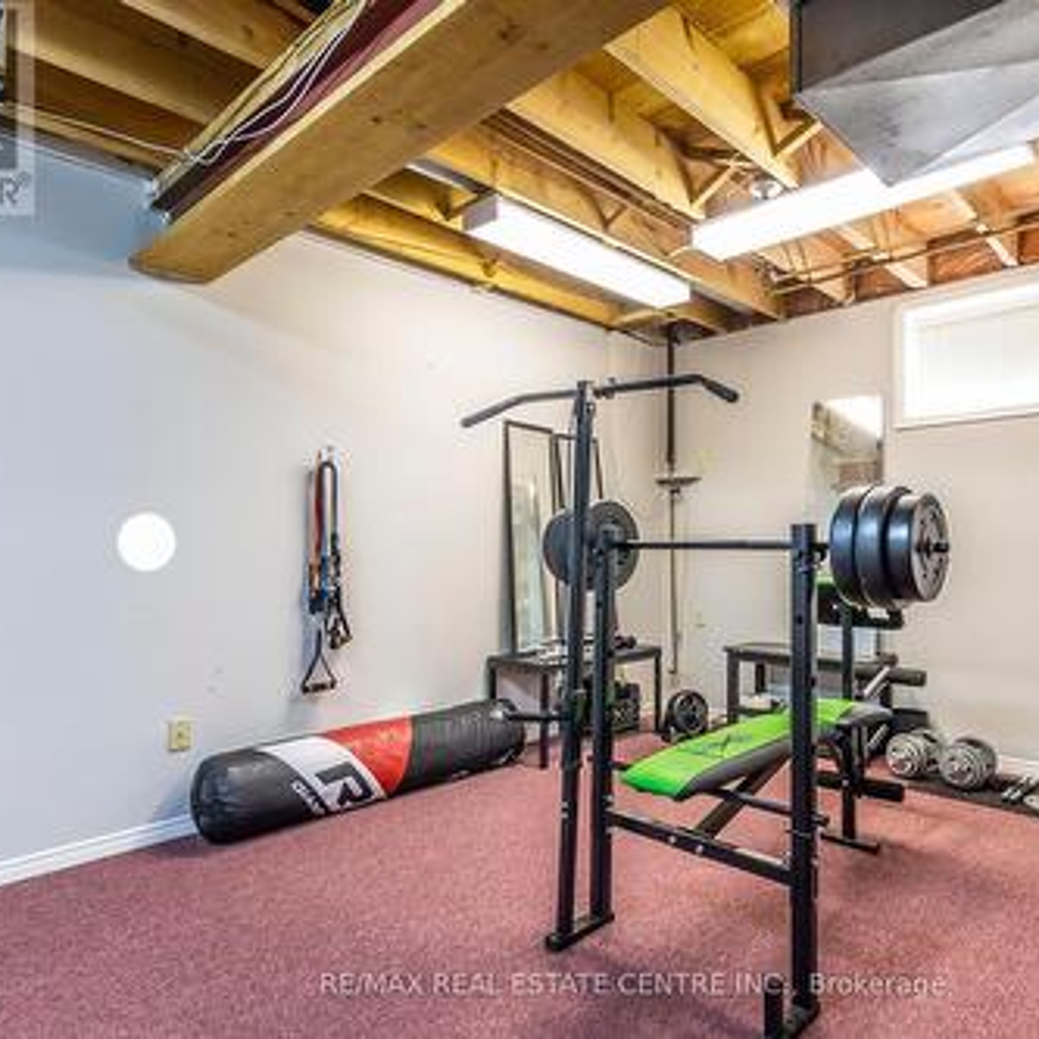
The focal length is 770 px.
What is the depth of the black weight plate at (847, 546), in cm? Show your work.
Edge pixels: (855, 487), (849, 602)
Physical size ≈ 36.2 cm
Size in pixels = √((855 − 849)² + (602 − 487)²) = 115 px
Depth = focal length × physical size ÷ size in pixels = 770 × 36.2 ÷ 115 = 242.4 cm
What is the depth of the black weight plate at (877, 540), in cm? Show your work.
Edge pixels: (883, 486), (874, 606)
Physical size ≈ 36.8 cm
Size in pixels = √((883 − 874)² + (606 − 486)²) = 120 px
Depth = focal length × physical size ÷ size in pixels = 770 × 36.8 ÷ 120 = 236.1 cm
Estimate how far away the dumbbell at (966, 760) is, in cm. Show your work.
Edge pixels: (935, 763), (998, 763)
Physical size ≈ 30.9 cm
Size in pixels = 998 − 935 = 63 px
Depth = focal length × physical size ÷ size in pixels = 770 × 30.9 ÷ 63 = 377.7 cm
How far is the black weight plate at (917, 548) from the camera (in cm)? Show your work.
Edge pixels: (913, 491), (922, 603)
Physical size ≈ 34.5 cm
Size in pixels = √((922 − 913)² + (603 − 491)²) = 112 px
Depth = focal length × physical size ÷ size in pixels = 770 × 34.5 ÷ 112 = 237.2 cm
